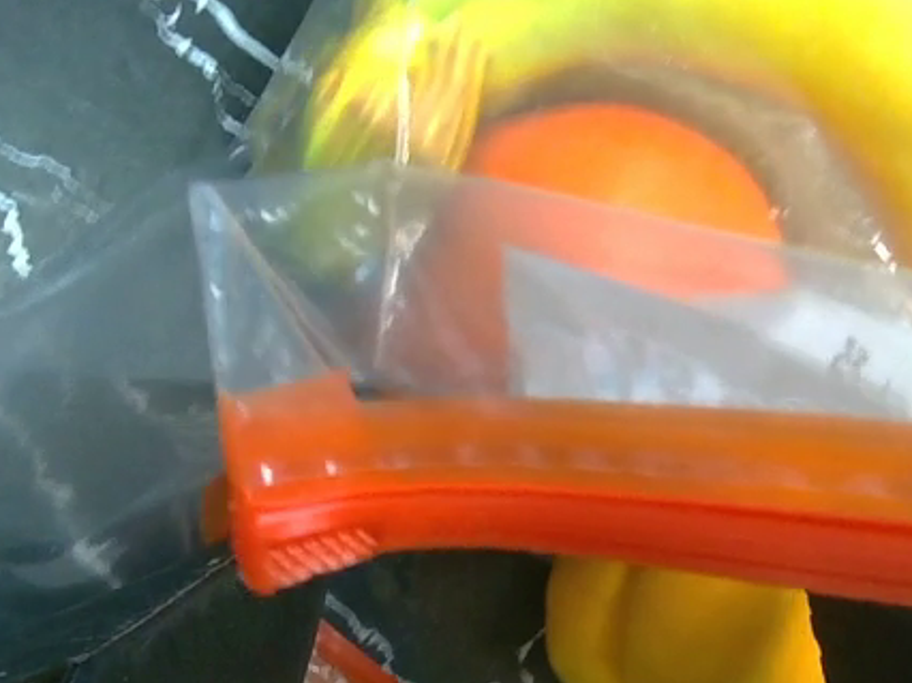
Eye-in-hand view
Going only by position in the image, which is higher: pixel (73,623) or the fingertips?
The fingertips
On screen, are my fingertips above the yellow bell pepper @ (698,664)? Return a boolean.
True
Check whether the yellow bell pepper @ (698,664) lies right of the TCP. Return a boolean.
True
